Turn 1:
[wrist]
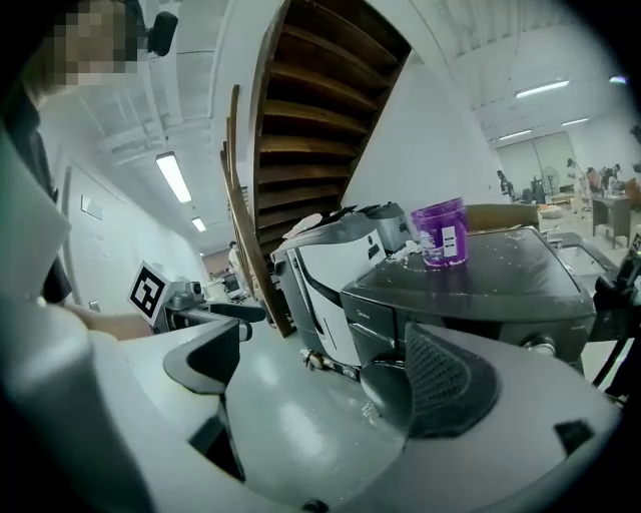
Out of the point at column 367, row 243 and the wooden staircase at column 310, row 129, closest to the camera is the point at column 367, row 243.
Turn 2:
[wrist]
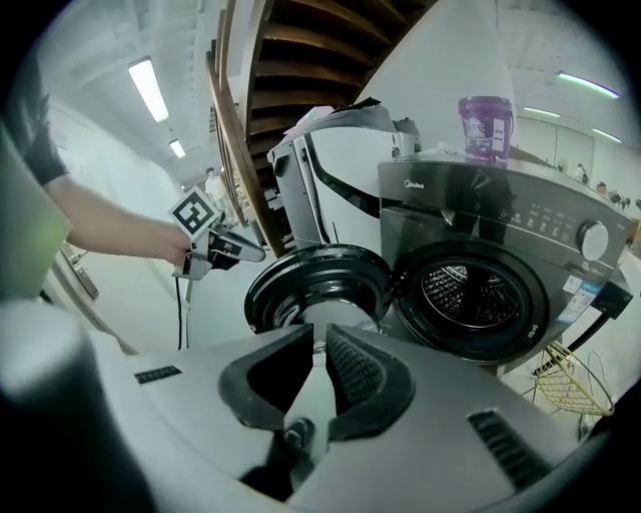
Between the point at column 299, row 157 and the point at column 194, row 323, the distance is 1657 mm.
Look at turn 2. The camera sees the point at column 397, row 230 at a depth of 385 mm.
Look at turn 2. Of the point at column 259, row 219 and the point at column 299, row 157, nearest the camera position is the point at column 299, row 157.
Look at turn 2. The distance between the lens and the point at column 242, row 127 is 1035 mm.
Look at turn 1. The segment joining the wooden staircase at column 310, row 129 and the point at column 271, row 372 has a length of 2191 mm.
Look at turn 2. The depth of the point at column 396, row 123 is 868 mm.
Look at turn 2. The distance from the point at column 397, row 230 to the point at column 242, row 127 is 1538 mm.
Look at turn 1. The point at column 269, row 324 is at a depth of 2019 mm.
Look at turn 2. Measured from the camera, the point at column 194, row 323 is 1134 mm away.
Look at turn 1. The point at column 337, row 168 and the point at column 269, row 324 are 2257 mm apart.
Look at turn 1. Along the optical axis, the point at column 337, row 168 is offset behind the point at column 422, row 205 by 344 mm.
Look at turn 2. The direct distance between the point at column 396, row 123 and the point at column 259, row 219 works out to 1484 mm.
